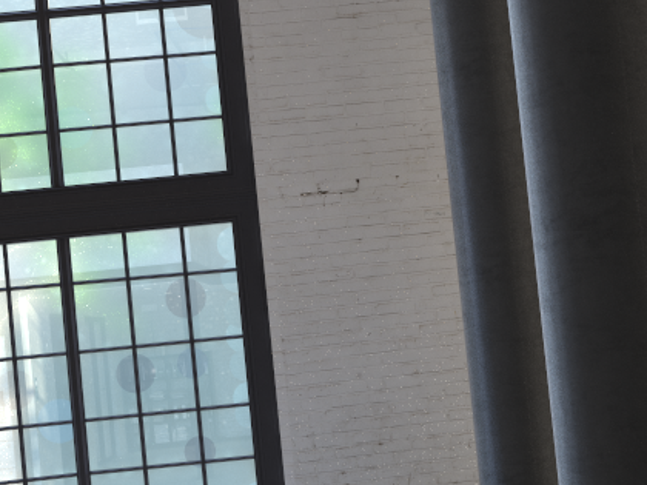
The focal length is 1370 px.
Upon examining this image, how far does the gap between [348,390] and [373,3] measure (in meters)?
2.35

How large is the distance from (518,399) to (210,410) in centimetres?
245

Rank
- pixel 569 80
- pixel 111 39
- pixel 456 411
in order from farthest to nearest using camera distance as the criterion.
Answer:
pixel 111 39
pixel 456 411
pixel 569 80

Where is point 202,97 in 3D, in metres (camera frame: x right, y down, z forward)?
(-0.75, -0.91, 8.67)

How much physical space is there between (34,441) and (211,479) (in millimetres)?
1108

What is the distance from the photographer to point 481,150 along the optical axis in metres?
6.86

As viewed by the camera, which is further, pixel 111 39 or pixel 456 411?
pixel 111 39

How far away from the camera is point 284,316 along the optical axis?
8243mm

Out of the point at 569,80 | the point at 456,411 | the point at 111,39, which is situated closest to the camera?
the point at 569,80

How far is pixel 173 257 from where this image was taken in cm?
861

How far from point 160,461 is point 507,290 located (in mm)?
2811

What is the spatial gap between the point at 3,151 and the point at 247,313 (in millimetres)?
1816

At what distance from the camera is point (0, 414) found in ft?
28.1

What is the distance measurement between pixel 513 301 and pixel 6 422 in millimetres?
3487

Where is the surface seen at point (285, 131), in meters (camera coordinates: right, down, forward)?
(-0.22, -0.67, 8.31)

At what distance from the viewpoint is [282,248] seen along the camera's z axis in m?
8.27

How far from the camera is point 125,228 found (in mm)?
8562

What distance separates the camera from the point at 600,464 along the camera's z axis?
3740mm

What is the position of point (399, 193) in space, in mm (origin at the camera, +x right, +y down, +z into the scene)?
(464, -298, 8271)

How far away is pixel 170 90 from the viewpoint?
8.67 m

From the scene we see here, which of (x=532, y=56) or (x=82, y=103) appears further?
(x=82, y=103)

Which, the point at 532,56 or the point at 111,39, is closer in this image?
the point at 532,56

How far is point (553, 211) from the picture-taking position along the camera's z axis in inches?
151
